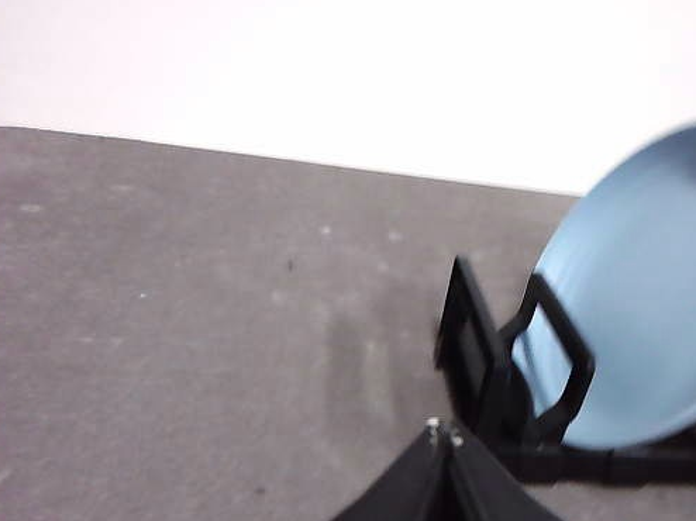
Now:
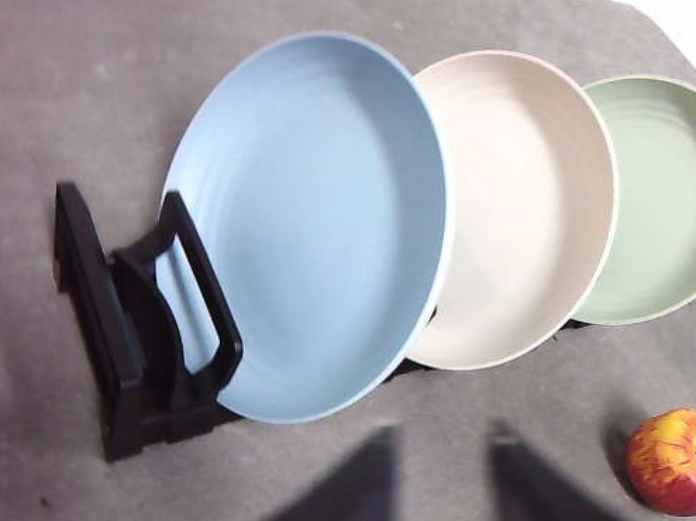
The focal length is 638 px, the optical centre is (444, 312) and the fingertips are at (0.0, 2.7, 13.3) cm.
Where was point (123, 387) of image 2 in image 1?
[498, 367]
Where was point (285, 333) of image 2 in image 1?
[629, 385]
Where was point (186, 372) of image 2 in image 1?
[536, 416]
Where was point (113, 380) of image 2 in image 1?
[484, 373]
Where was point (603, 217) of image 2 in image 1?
out of view
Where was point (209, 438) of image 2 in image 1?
[553, 490]
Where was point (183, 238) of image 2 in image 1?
[544, 304]
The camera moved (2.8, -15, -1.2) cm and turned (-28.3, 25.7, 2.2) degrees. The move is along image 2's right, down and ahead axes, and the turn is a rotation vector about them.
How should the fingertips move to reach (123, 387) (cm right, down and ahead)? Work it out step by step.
In image 1: (498, 367)
Lens distortion: small
With the camera's turn undone = (498, 367) rotated by (28.3, -25.7, -2.2) degrees = (181, 26)
Disparity in y = 26 - 387 = -361 px
Pixels from centre = 26 - 312 = -286 px
Depth = (focal length * move down - pixels from centre * move ahead) / disparity = (638 * (-15) - (-286) * (-1.2)) / (-361) = (-9570 - 343.2) / (-361) = -9913.2 / (-361) = 27.5 cm
Right of the camera = (x - centre x) * depth / focal length = (123 - 444) * 27.5 / 638 = -13.8 cm
Down from the camera = (y - centre y) * depth / focal length = (387 - 312) * 27.5 / 638 = 3.2 cm
Offset = (right, down, depth) - fingertips = (-13.8, 3.2, 27.5) - (0.0, 2.7, 13.3) = (-13.8, 0.5, 14.2) cm
Between the fingers? no
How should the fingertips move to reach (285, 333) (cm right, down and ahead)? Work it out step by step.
In image 1: (629, 385)
Lens distortion: small
With the camera's turn undone = (629, 385) rotated by (28.3, -25.7, -2.2) degrees = (330, 52)
Disparity in y = 52 - 333 = -281 px
Pixels from centre = 52 - 312 = -260 px
Depth = (focal length * move down - pixels from centre * move ahead) / disparity = (638 * (-15) - (-260) * (-1.2)) / (-281) = (-9570 - 312) / (-281) = -9882 / (-281) = 35.2 cm
Right of the camera = (x - centre x) * depth / focal length = (285 - 444) * 35.2 / 638 = -8.8 cm
Down from the camera = (y - centre y) * depth / focal length = (333 - 312) * 35.2 / 638 = 1.2 cm
Offset = (right, down, depth) - fingertips = (-8.8, 1.2, 35.2) - (0.0, 2.7, 13.3) = (-8.8, -1.5, 21.9) cm
Between the fingers? no
